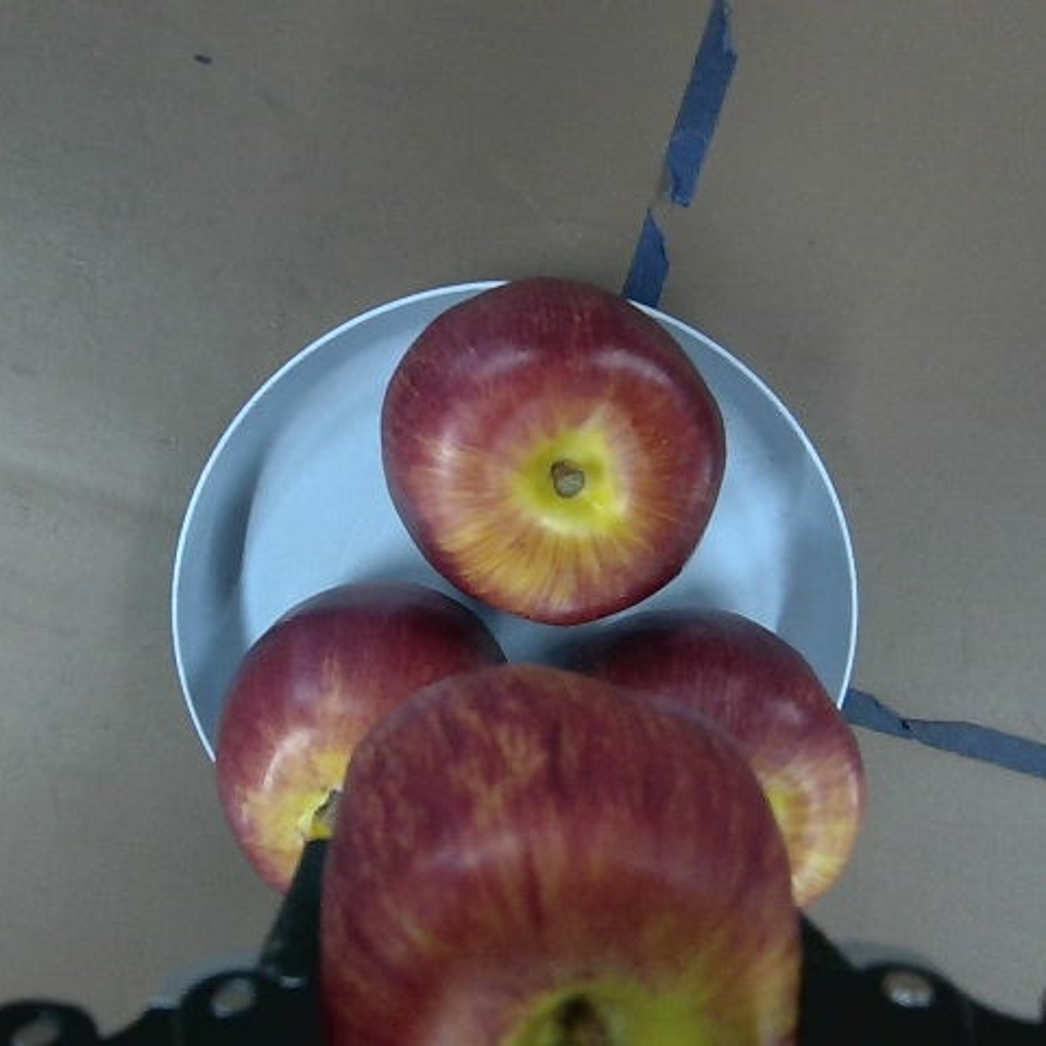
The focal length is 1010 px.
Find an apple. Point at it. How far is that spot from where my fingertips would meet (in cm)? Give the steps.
Where the fingertips would meet: at (523, 894), depth ≈ 16.0 cm
Apple: at (552, 430), depth ≈ 20.8 cm
Ahead = object depth − fingertip depth = 20.8 − 16.0 = 4.8 cm
Right of the fingertips ≈ 0.9 cm
Down from the fingertips ≈ -7.8 cm
Distance = √(ahead² + right² + down²) = √(4.8² + 0.9² + (-7.8)²) = 9.2 cm
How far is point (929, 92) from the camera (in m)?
0.26
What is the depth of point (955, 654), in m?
0.29
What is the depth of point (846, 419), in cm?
27.4
